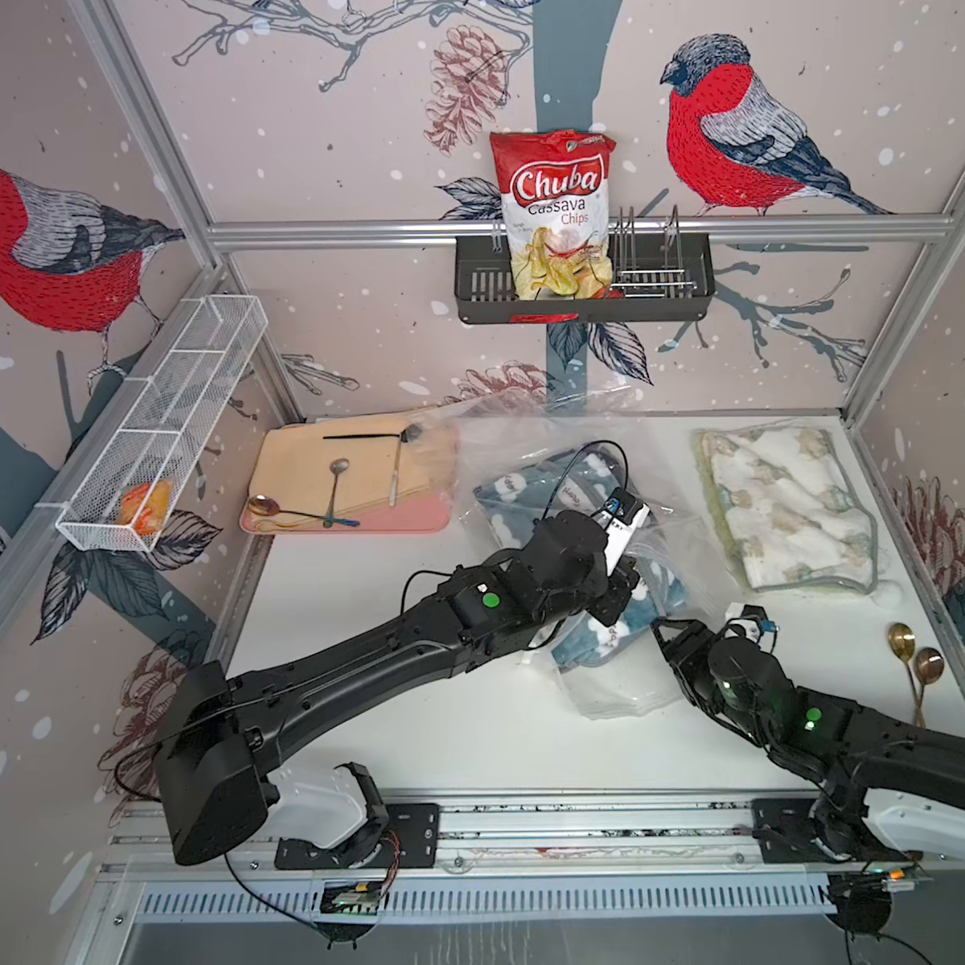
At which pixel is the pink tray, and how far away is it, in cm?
(426, 510), 108.2 cm
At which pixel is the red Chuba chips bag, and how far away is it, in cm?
(557, 203), 82.9 cm
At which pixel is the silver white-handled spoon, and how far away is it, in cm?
(392, 500), 108.6 cm
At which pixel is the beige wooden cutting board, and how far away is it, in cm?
(392, 453), 117.0 cm
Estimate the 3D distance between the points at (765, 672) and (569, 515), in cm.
26.8
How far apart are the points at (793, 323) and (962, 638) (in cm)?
62.6
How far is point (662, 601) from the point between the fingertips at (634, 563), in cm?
16.1
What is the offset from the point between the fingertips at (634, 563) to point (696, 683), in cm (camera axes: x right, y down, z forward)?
7.7, 14.9, -1.1
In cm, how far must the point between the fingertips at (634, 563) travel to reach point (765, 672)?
19.8
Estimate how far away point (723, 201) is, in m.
0.959
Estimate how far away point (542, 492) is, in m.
0.994
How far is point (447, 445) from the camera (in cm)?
117.8
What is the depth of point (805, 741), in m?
0.617
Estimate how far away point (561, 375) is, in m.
1.227
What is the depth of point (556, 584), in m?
0.561
